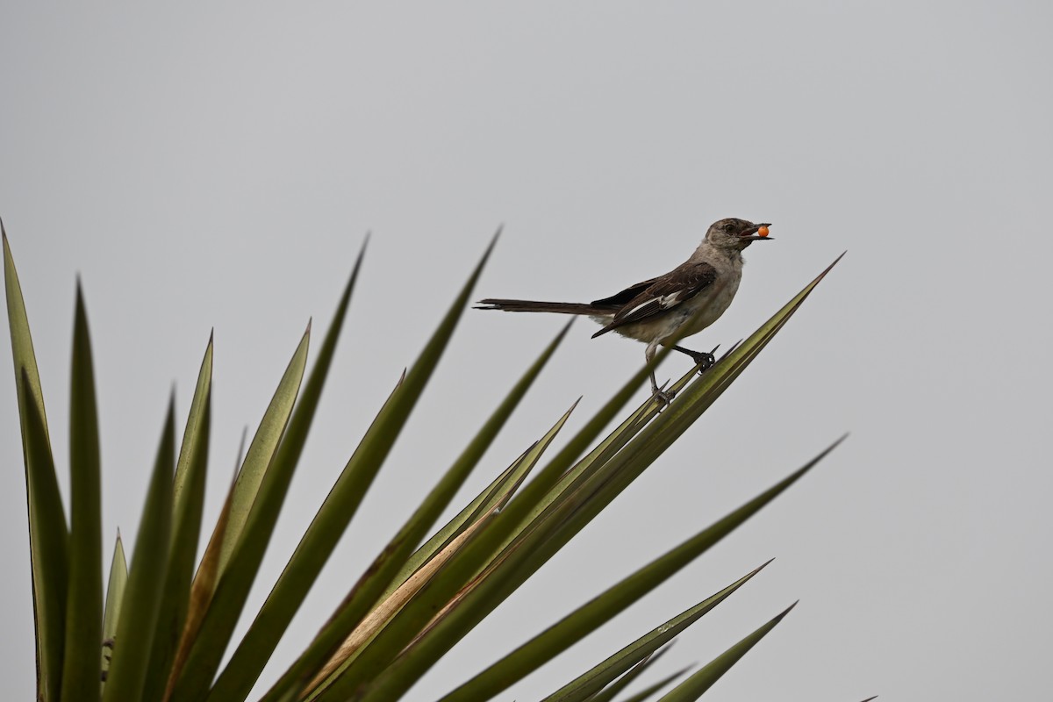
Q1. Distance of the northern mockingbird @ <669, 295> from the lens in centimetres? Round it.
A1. approximately 108 centimetres

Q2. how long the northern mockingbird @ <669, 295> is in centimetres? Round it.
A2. approximately 22 centimetres

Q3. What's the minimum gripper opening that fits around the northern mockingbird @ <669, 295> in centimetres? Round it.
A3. approximately 8 centimetres

